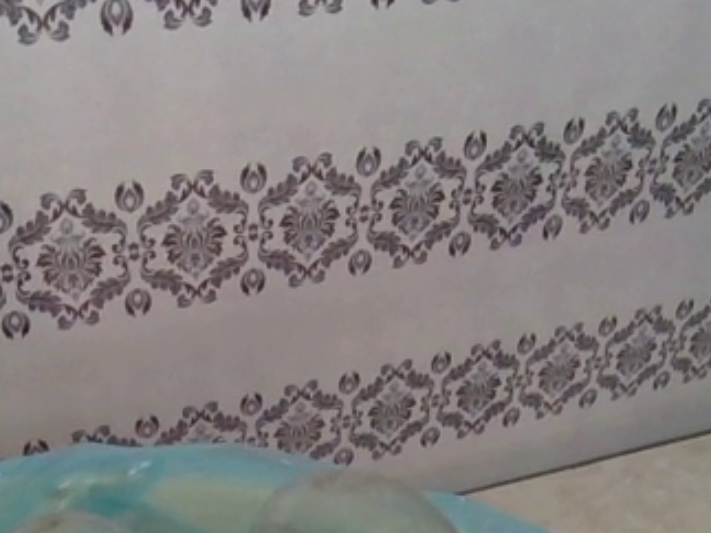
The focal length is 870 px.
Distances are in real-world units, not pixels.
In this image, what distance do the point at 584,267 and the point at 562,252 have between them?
0.91 inches

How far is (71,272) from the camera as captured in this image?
1.280ft

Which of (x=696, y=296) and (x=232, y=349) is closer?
(x=232, y=349)

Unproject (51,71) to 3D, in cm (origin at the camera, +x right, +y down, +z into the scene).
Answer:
(-12.3, -7.9, 34.7)

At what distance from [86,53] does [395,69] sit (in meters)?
0.14

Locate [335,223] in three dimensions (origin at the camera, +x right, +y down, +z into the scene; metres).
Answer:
(-0.011, -0.021, 0.446)

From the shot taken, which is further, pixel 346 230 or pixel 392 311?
pixel 392 311

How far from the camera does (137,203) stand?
391 mm

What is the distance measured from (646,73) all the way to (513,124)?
77 millimetres

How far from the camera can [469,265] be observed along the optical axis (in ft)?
1.64

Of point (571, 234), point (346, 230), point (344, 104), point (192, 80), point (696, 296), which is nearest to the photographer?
point (192, 80)

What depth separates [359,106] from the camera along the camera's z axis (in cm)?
42.2

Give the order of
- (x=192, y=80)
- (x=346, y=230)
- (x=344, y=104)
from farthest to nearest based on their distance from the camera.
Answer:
(x=346, y=230) → (x=344, y=104) → (x=192, y=80)

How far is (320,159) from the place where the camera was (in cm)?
42.6

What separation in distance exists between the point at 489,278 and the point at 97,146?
240mm

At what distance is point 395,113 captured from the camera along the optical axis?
43.3 cm

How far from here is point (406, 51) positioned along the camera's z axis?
0.42 meters

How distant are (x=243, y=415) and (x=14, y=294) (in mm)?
151

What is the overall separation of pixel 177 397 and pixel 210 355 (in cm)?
3.0

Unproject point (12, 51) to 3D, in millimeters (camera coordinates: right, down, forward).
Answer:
(-135, -86, 337)

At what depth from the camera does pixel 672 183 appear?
540mm

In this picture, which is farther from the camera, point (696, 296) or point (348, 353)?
point (696, 296)

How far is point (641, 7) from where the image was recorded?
471 millimetres
